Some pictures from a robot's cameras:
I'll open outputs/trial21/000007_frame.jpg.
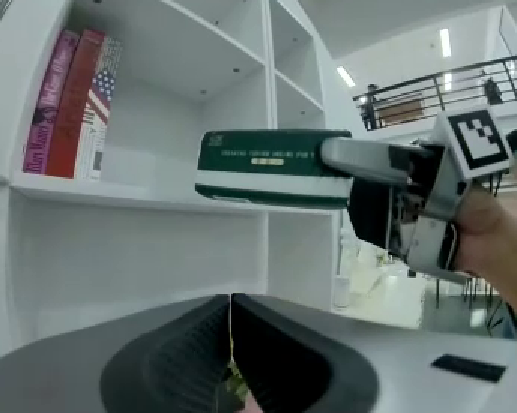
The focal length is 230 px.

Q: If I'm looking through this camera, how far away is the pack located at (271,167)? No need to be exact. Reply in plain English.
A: Roughly 9 inches.
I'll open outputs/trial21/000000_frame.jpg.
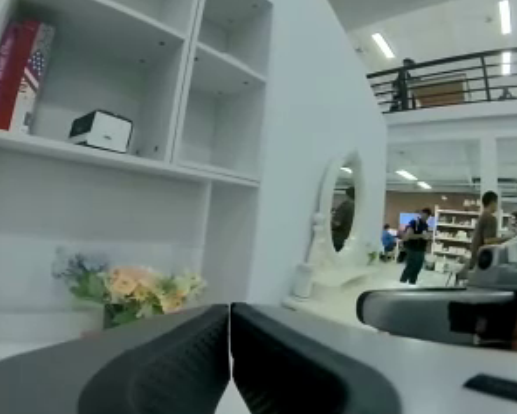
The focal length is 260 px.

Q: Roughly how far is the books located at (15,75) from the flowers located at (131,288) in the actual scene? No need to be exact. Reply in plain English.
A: Roughly 19 inches.
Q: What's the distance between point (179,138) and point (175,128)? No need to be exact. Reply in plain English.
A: ~1 inch
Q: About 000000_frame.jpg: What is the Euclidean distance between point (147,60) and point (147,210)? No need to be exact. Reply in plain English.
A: Around 18 inches, point to point.
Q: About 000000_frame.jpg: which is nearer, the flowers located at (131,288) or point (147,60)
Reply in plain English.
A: The nearer one is the flowers located at (131,288).
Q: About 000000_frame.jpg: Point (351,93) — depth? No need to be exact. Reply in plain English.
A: It's about 69 inches away.
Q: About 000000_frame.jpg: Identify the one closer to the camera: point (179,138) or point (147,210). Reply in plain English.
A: Point (179,138).
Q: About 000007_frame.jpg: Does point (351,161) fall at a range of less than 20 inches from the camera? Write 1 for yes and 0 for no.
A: 1
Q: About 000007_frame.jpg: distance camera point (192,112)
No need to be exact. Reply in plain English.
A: 23 inches, roughly.
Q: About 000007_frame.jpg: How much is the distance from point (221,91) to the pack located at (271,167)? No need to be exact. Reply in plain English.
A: Around 17 inches, point to point.
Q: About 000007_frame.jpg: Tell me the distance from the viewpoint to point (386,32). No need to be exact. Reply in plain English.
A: Around 144 inches.
